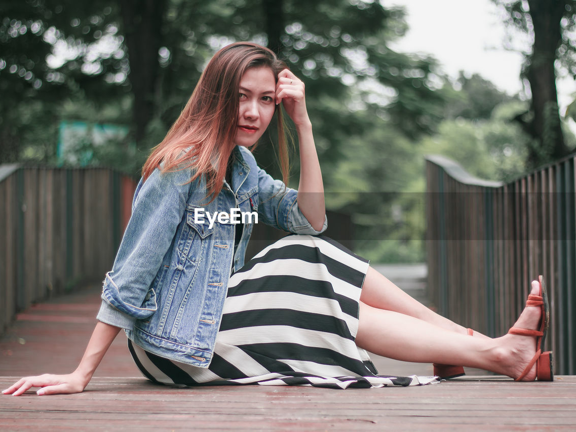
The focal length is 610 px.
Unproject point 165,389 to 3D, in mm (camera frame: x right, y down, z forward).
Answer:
(-403, 570, 1996)

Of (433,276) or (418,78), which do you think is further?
(418,78)

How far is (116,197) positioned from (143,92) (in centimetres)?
243

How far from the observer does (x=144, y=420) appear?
156 cm

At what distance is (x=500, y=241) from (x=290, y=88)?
2183mm

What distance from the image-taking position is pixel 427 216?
705 cm

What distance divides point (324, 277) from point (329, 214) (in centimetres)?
673

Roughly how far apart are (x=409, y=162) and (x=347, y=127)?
45.9ft

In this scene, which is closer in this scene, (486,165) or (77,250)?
(77,250)

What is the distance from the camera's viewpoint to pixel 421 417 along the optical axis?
5.21 ft

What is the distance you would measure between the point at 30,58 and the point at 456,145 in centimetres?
2483

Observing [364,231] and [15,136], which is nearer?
[15,136]

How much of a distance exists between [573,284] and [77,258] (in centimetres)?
481

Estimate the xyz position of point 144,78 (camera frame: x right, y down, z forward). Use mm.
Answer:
(-2153, -2069, 9108)

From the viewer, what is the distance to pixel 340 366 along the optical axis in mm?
2008

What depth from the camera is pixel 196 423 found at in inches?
60.4

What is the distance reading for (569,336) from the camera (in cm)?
281

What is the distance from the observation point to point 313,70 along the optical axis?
39.0 ft

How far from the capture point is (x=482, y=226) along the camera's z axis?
418cm

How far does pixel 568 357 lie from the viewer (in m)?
2.85

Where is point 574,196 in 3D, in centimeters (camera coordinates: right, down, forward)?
(128, -9, 275)

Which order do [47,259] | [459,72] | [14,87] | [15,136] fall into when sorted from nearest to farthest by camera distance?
[47,259], [15,136], [14,87], [459,72]

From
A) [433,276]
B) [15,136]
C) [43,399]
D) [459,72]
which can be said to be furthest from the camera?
[459,72]
